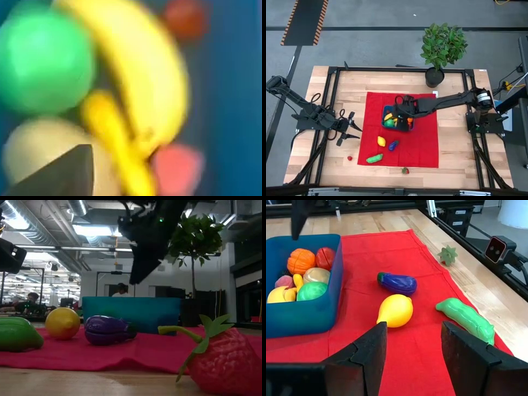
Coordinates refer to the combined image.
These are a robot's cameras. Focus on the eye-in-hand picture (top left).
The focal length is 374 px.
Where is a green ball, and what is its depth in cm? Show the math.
Pixel: (39, 60)
Edge pixels: (9, 106), (74, 19)
Size in pixels = √((74 − 9)² + (106 − 19)²) = 109 px
Actual size ≈ 4.9 cm
Depth = focal length × actual size / size in pixels = 374 × 4.9 / 109 = 16.8 cm
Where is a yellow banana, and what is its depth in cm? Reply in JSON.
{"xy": [131, 74], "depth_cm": 18.2}
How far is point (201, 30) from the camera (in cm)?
20.3
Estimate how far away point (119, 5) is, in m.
0.180
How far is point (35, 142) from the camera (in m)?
0.167
